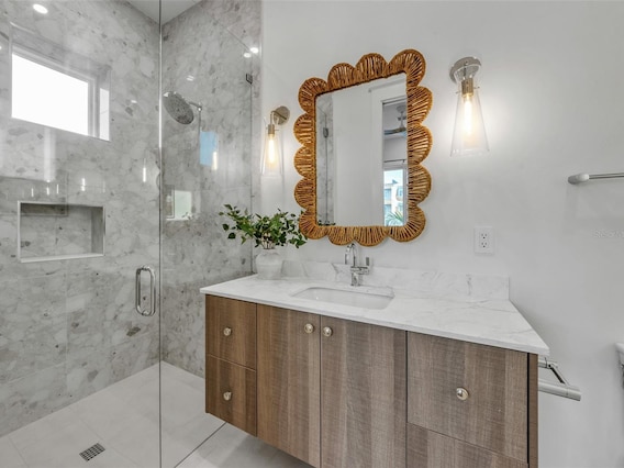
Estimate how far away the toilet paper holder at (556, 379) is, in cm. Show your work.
Edges: (540, 357), (579, 401)
Actual size ≈ 17.7 cm
Size in pixels = √((579 - 540)² + (401 - 357)²) = 59 px
Focal length ≈ 280 px
Distance from the camera = focal length × actual size / size in pixels = 280 × 17.7 / 59 = 84.0 cm
